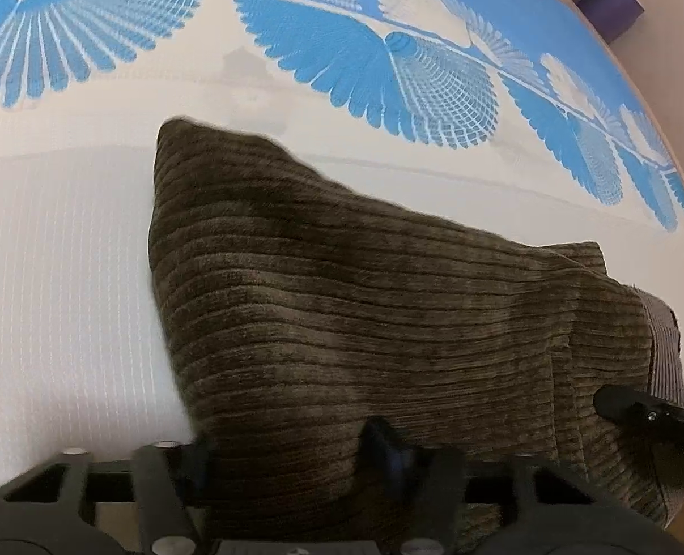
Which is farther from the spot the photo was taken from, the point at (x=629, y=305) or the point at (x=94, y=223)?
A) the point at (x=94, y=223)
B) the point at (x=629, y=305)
B)

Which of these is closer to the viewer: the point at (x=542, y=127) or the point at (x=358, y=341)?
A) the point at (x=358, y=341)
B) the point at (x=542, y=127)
A)

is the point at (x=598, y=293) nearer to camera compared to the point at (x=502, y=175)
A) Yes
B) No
A)

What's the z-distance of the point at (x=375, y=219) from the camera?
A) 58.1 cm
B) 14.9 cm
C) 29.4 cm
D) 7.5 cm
B)

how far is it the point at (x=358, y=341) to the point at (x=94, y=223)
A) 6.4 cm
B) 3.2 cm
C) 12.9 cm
C)

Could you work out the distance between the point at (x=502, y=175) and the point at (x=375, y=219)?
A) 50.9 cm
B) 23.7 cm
B)

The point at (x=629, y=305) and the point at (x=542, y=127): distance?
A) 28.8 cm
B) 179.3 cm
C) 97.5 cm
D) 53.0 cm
A)

